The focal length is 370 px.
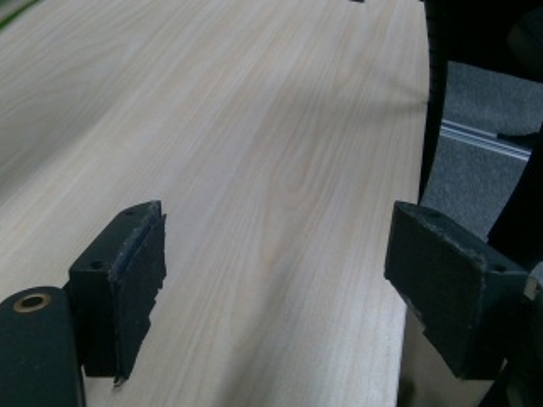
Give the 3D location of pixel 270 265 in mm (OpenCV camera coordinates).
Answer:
(-1, 31, 184)

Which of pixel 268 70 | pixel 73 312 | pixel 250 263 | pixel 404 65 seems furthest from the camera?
pixel 404 65

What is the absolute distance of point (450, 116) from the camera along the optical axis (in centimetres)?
132.1

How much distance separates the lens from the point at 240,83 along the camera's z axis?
26.9 cm

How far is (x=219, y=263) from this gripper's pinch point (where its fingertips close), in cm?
7.5

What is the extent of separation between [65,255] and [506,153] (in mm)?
1377

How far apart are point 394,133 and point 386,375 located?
158 millimetres

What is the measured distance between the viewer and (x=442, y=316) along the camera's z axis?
8.4cm

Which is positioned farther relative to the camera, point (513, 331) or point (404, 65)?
point (404, 65)

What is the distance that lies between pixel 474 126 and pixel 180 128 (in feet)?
4.326

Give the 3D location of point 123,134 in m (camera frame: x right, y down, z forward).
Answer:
(-0.093, -0.043, 0.224)

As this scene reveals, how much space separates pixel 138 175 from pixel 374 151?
0.148 m

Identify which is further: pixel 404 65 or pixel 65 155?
pixel 404 65

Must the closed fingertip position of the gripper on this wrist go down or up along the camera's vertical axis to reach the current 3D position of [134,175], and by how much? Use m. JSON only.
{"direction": "up", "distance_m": 0.024}

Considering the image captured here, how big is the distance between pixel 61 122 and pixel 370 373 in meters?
0.224

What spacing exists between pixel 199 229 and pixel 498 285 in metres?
0.143

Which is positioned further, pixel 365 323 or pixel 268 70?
pixel 268 70

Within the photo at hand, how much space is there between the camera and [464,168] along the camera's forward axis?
1.171 m

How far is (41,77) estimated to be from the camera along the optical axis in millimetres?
248

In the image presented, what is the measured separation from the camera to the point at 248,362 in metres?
0.156

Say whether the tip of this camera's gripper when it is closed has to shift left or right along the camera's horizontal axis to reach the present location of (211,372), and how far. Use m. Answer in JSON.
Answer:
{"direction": "left", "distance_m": 0.026}

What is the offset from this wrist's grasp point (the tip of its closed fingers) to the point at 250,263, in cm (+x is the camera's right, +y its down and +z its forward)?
(-1.2, 2.2, 6.9)

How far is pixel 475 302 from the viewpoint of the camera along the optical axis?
0.074 m

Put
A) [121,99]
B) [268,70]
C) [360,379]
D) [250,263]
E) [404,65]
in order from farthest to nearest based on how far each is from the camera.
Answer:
[404,65] → [268,70] → [121,99] → [250,263] → [360,379]

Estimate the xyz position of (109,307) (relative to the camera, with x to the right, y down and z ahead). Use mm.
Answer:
(-31, 20, 68)

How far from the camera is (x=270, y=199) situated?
20.9 centimetres

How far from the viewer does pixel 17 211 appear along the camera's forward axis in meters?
0.183
